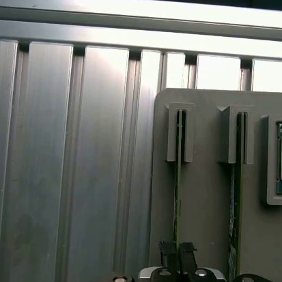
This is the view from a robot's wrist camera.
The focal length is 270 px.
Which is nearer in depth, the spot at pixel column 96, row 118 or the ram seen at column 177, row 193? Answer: Comparing the spot at pixel column 96, row 118 and the ram seen at column 177, row 193, the smaller distance from the camera belongs to the ram seen at column 177, row 193.
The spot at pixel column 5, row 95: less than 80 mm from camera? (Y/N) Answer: N
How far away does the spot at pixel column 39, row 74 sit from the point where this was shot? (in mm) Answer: From the viewpoint of this photo, the spot at pixel column 39, row 74 is 198 mm away.
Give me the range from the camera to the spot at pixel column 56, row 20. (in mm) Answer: The spot at pixel column 56, row 20 sits 200 mm from the camera.
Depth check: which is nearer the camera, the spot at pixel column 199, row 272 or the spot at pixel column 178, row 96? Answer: Comparing how far the spot at pixel column 199, row 272 and the spot at pixel column 178, row 96 are from the camera, the nearer is the spot at pixel column 199, row 272.
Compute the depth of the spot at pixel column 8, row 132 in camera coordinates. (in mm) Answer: The spot at pixel column 8, row 132 is at a depth of 197 mm.
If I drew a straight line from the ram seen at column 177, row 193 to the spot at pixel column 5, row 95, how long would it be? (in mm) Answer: The actual distance between the ram seen at column 177, row 193 and the spot at pixel column 5, row 95 is close to 141 mm.
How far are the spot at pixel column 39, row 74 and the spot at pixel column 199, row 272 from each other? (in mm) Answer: The distance from the spot at pixel column 39, row 74 to the spot at pixel column 199, row 272 is 168 mm.
